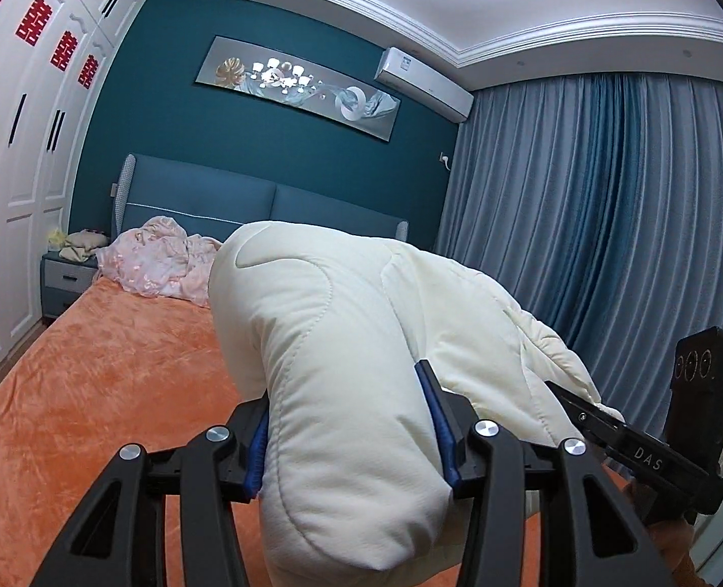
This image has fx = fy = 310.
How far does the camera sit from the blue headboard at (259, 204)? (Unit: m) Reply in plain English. About 1.76 meters from the camera.
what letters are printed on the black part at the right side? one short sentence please the letters das are printed on it in white.
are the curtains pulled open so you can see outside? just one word no
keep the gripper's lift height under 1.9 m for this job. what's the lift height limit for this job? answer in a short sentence the lift height limit is 1.9 m.
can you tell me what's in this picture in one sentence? black gripper jaws are holding up a puffy cream padded item in a bedroom with an orange-covered bed, a dark teal wall and long curtains.
